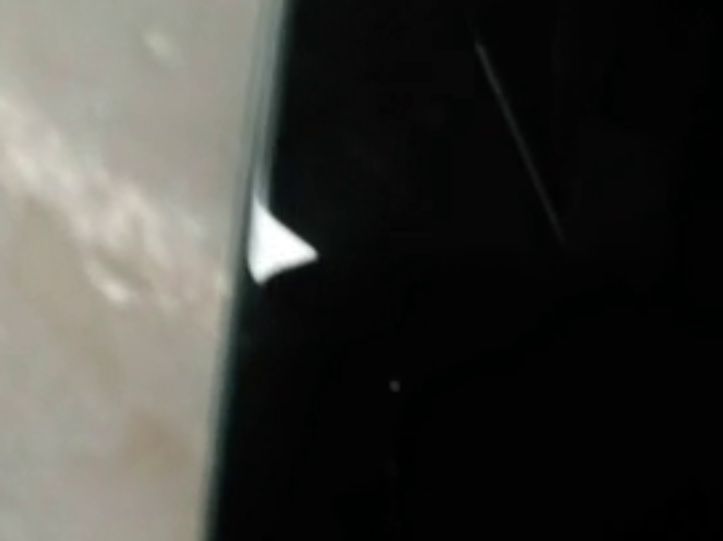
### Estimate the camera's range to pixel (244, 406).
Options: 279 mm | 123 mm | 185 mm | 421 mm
123 mm

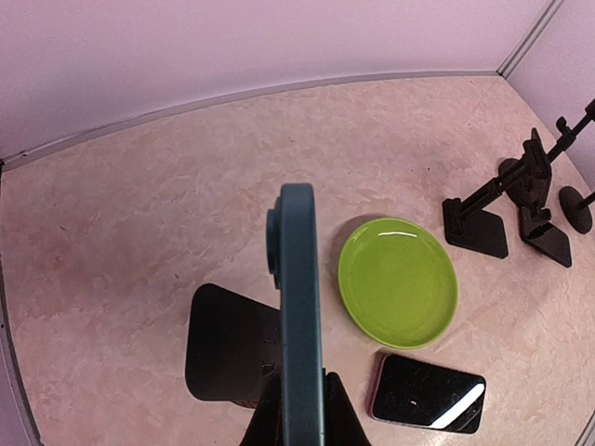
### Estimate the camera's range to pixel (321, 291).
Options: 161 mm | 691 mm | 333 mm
333 mm

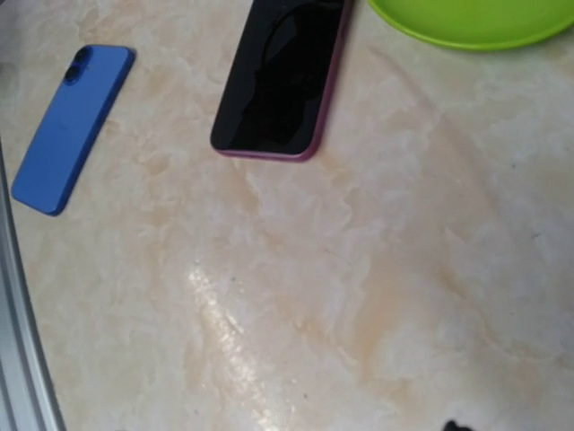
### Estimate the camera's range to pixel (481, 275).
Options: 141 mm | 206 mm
206 mm

